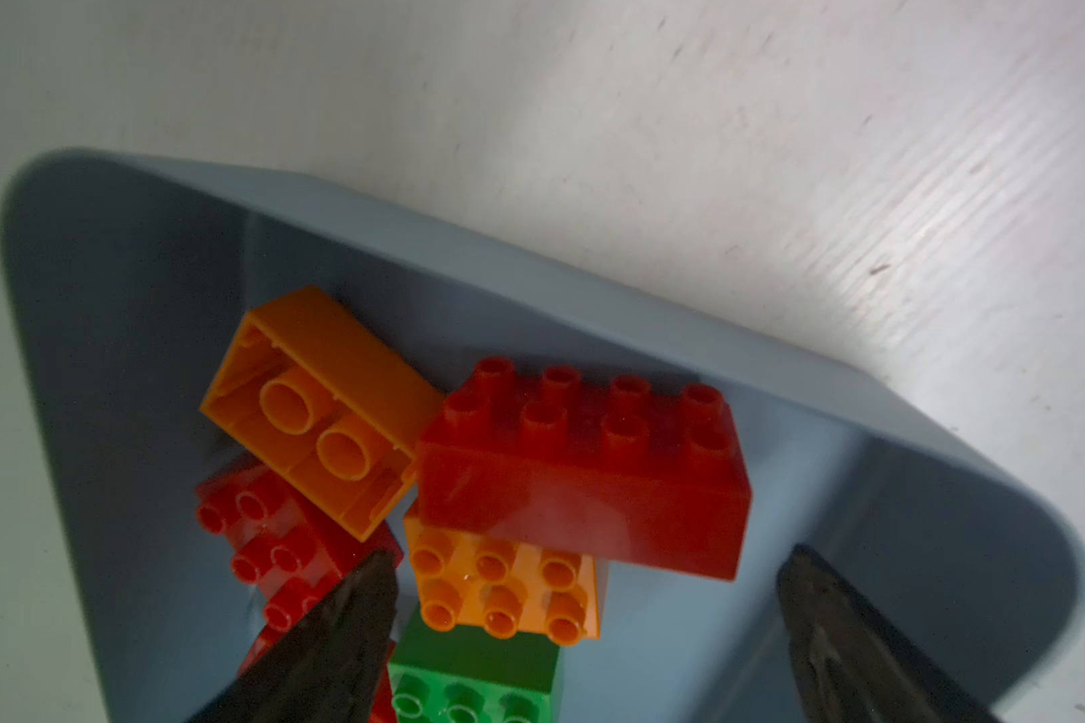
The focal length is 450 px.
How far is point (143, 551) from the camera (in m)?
0.122
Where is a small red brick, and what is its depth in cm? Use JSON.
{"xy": [268, 539], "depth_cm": 12.4}
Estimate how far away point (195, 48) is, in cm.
10.2
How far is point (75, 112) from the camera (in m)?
0.113
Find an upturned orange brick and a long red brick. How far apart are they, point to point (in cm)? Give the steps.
Upturned orange brick: pixel (318, 405), depth: about 10.1 cm
Long red brick: pixel (584, 476), depth: about 8.8 cm
Offset in the image plane: about 6.1 cm
Depth offset = 10.1 - 8.8 = 1.3 cm
Straight-line distance = sqrt(offset in the image plane^2 + depth offset^2) = sqrt(6.1^2 + 1.3^2) = 6.2 cm
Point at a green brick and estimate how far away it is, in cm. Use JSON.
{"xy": [470, 677], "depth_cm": 12.3}
